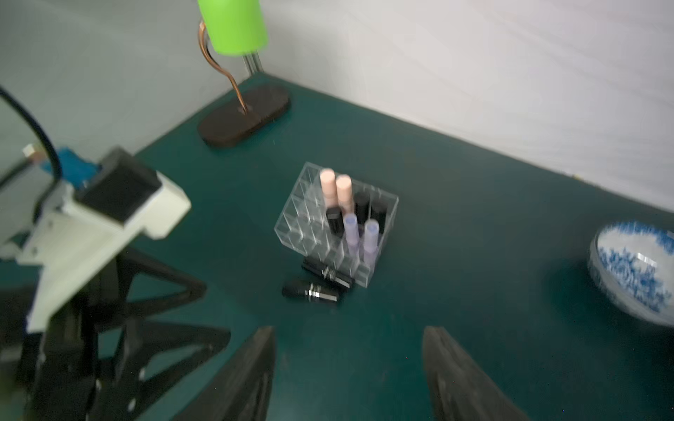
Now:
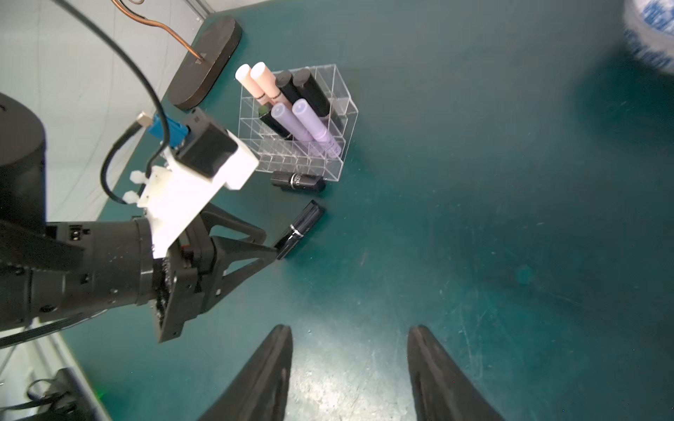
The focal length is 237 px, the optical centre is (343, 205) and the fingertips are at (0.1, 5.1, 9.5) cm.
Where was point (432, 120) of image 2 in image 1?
[452, 263]
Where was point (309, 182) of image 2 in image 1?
[343, 281]
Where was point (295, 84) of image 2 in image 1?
[372, 207]
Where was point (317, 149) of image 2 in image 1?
[358, 254]
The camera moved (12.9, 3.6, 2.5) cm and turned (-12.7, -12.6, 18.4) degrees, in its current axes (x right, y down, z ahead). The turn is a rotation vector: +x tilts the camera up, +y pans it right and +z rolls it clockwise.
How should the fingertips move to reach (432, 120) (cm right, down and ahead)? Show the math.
Same point in image 1: (452, 263)
Lens distortion: small
Without the rotation = (452, 263) rotated by (12.7, 12.6, -18.4) degrees = (527, 164)
Parallax in x = 527 - 432 = 95 px
Pixels from centre = 527 - 343 = 184 px
Depth = (focal length * move right - pixels from centre * move ahead) / parallax = (237 * 12.9 - 184 * 2.5) / 95 = (3057.3 - 460) / 95 = 2597.3 / 95 = 27.3 cm
Right of the camera ≈ 10.2 cm
Down from the camera ≈ -9.2 cm
Offset = (right, down, depth) - fingertips = (10.2, -9.2, 27.3) - (0.1, 5.1, 9.5) = (10.1, -14.3, 17.8) cm
Between the fingers? no
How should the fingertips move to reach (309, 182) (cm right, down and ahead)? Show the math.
Same point in image 1: (343, 281)
Lens distortion: small
Without the rotation = (343, 281) rotated by (12.7, 12.6, -18.4) degrees = (410, 216)
Parallax in x = 410 - 309 = 101 px
Pixels from centre = 410 - 343 = 67 px
Depth = (focal length * move right - pixels from centre * move ahead) / parallax = (237 * 12.9 - 67 * 2.5) / 101 = (3057.3 - 167.5) / 101 = 2889.8 / 101 = 28.6 cm
Right of the camera ≈ -4.1 cm
Down from the camera ≈ -2.6 cm
Offset = (right, down, depth) - fingertips = (-4.1, -2.6, 28.6) - (0.1, 5.1, 9.5) = (-4.2, -7.7, 19.1) cm
Between the fingers? no
